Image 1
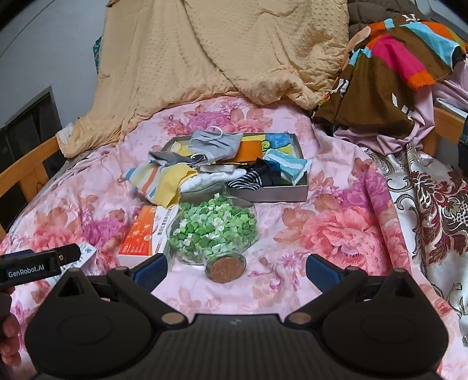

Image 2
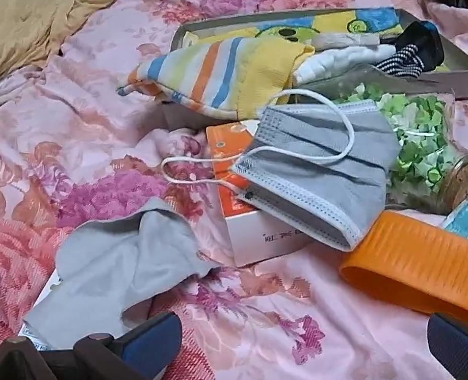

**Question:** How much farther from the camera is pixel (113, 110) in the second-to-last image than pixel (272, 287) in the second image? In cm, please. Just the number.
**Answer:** 54.0

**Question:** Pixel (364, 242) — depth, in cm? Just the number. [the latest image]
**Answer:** 19.9

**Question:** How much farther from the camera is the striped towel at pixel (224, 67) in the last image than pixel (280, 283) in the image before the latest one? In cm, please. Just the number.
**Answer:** 9.3

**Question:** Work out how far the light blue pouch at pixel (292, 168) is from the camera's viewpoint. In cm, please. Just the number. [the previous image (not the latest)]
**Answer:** 39.8

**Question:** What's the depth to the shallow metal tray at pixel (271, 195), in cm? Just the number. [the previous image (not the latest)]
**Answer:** 38.6

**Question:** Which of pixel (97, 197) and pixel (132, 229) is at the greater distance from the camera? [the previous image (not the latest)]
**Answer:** pixel (97, 197)

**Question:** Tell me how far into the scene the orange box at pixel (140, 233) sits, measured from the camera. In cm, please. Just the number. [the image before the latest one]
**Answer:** 32.1

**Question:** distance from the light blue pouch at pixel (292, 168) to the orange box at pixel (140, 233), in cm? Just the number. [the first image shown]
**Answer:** 29.4

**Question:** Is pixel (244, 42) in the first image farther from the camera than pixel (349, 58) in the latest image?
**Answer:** yep

